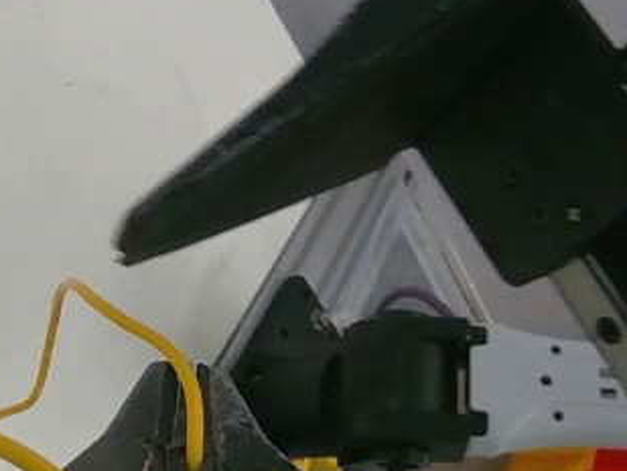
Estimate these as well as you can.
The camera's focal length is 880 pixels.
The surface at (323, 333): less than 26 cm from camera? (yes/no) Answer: No
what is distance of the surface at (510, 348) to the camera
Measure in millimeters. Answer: 459
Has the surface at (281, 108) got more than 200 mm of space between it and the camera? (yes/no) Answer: No
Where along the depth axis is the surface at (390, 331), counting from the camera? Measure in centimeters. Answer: 46.3
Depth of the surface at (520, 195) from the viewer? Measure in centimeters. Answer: 18.5
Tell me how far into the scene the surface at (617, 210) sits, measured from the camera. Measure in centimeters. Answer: 17.0
